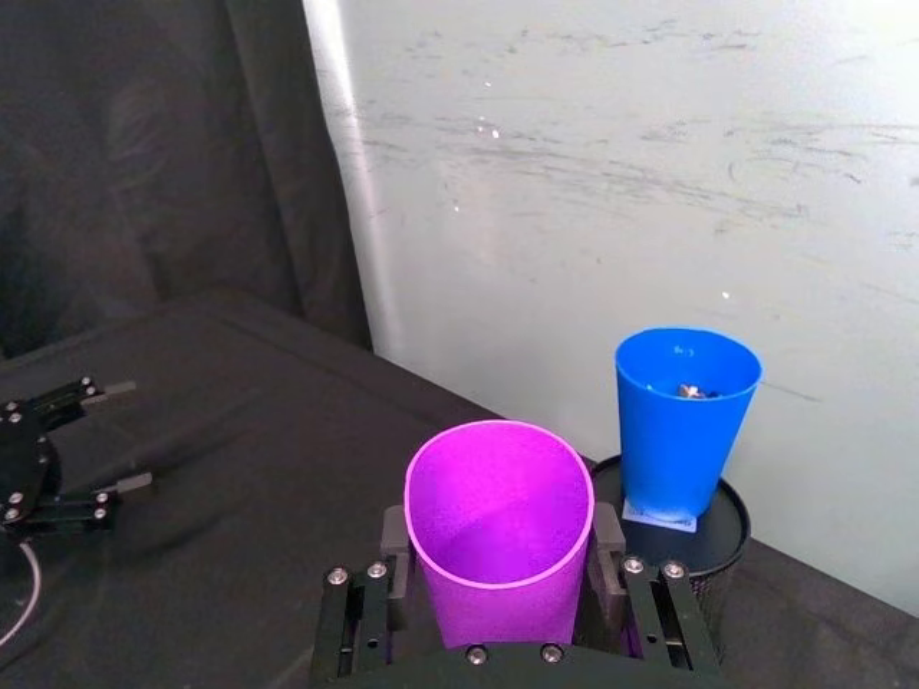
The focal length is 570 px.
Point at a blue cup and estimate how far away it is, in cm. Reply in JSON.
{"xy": [678, 438], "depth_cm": 24.5}
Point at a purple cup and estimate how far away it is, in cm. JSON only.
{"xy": [498, 491], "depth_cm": 17.5}
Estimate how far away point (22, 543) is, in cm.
32.5
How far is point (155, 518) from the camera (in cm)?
43.5
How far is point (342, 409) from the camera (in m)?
0.543
